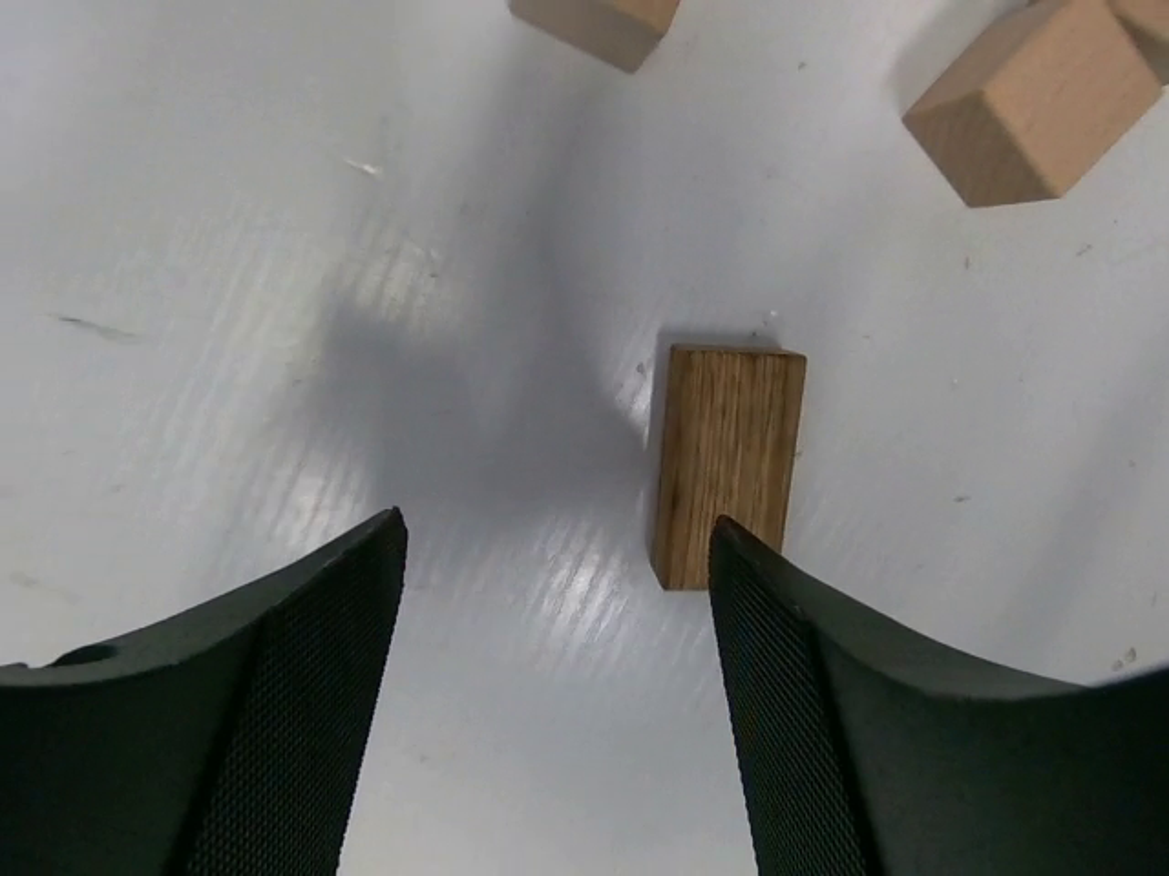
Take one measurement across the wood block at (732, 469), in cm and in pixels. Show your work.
True size: about 3.2 cm
Endpoints: (656, 461), (791, 476)
Apparent size = sqrt((791 - 656)^2 + (476 - 461)^2) = 136 px
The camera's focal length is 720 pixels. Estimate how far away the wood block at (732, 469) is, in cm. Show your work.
Depth = focal length * true size / apparent size = 720 * 3.2 / 136 = 16.9 cm
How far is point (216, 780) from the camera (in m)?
0.076
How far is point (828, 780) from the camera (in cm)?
7.6
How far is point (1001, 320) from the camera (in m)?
0.185
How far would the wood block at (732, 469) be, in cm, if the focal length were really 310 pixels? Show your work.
Depth = focal length * true size / apparent size = 310 * 3.2 / 136 = 7.3 cm
